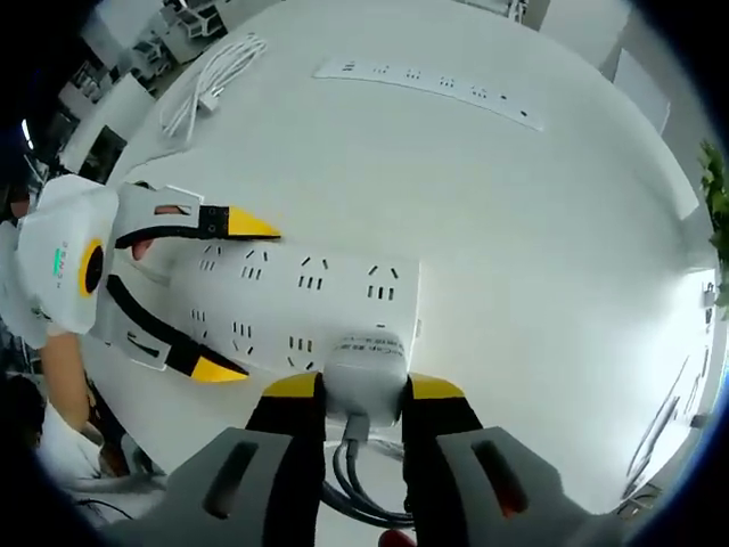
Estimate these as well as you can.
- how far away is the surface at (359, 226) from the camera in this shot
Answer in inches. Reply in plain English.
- I'd say 7.3 inches.
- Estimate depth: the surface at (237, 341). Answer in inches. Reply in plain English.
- Somewhere near 6.0 inches.
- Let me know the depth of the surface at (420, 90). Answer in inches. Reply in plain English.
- It's roughly 8.3 inches from the lens.
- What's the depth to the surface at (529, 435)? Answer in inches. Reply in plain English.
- It's roughly 5.7 inches from the lens.
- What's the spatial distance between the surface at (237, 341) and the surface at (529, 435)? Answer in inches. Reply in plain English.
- About 10.4 inches.
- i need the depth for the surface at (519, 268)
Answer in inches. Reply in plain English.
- Estimated at 6.7 inches.
